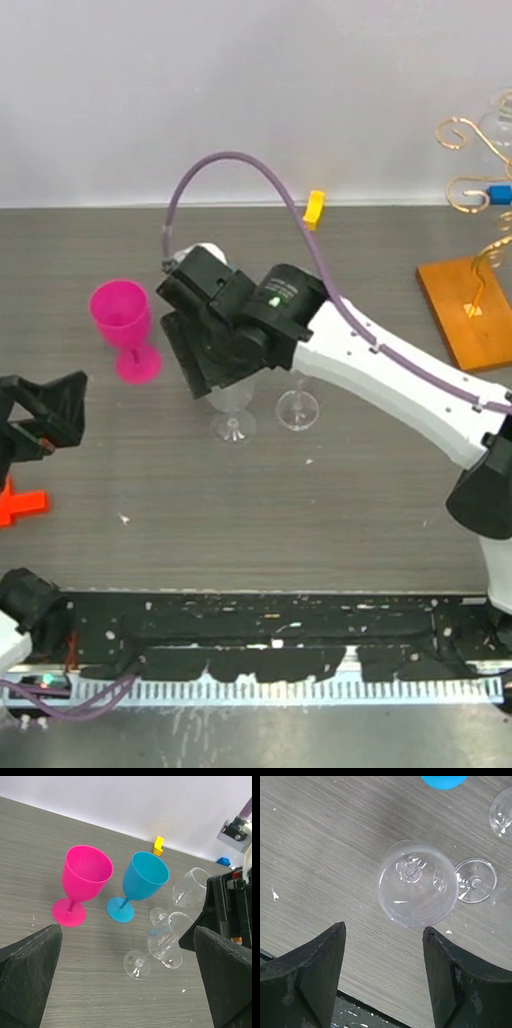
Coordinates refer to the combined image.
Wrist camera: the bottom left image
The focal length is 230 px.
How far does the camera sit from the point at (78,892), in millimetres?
396 millimetres.

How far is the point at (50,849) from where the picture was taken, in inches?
23.4 inches.

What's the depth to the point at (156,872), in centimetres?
49.1 centimetres.

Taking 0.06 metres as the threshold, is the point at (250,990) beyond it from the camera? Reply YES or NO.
YES.

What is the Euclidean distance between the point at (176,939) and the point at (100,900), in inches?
10.1 inches.

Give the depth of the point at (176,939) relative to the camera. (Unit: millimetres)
369 millimetres.

